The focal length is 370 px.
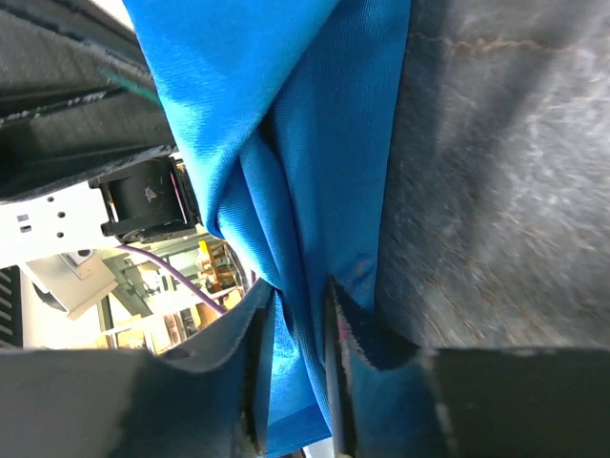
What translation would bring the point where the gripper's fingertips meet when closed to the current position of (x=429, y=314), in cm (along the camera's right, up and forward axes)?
(5.3, -1.3, 0.2)

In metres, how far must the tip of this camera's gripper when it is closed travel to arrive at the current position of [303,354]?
0.030

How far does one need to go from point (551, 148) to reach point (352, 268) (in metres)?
0.095

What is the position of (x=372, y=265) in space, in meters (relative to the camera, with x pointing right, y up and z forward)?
(0.032, -0.017, 0.175)

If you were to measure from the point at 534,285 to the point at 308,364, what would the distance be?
91 millimetres

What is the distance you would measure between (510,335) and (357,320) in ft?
0.164

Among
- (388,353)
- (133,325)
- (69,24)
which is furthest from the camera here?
(133,325)

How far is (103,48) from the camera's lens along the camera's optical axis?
0.102 m

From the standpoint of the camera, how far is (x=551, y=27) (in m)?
0.074

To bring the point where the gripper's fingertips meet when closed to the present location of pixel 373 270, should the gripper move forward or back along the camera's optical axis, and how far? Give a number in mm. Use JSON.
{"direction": "forward", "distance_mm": 29}

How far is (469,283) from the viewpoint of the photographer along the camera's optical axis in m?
0.122

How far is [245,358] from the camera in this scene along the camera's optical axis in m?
0.092

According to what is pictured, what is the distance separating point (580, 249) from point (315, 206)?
7.4 cm

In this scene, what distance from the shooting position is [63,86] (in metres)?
0.103

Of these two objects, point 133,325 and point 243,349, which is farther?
point 133,325

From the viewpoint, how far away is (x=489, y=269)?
111mm

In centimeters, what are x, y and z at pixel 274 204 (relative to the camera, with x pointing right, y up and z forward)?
(-0.9, 0.8, 11.6)

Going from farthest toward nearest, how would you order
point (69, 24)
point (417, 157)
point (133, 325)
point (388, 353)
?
point (133, 325), point (417, 157), point (69, 24), point (388, 353)

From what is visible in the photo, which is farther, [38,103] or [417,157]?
[417,157]

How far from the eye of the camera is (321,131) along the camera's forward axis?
118mm

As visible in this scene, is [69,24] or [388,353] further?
[69,24]

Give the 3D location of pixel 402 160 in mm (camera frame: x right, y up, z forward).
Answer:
(36, 25, 136)

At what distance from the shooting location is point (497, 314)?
0.373 feet

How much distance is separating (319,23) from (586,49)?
2.25 inches

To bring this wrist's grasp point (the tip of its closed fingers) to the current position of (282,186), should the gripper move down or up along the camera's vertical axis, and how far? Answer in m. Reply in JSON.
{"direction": "up", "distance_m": 0.034}

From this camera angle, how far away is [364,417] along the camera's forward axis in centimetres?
7.4

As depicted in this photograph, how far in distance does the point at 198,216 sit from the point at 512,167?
13.94 inches
